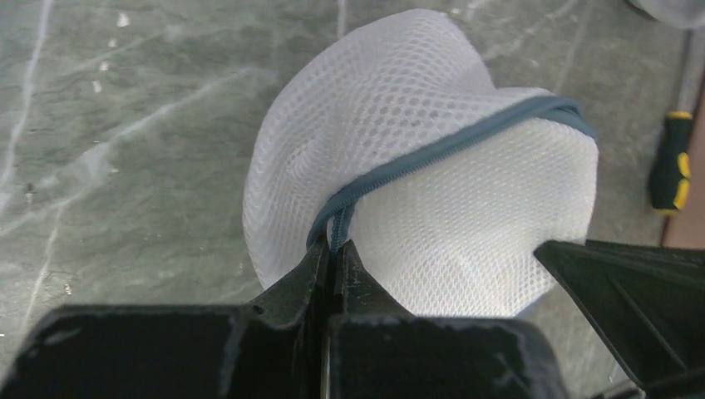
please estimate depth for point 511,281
about 19.5 cm
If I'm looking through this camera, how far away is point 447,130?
about 11.6 cm
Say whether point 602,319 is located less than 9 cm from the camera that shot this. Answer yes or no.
no
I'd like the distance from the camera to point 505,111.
about 12.0 cm
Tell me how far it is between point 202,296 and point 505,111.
about 16.7 cm
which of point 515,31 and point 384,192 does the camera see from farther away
point 515,31
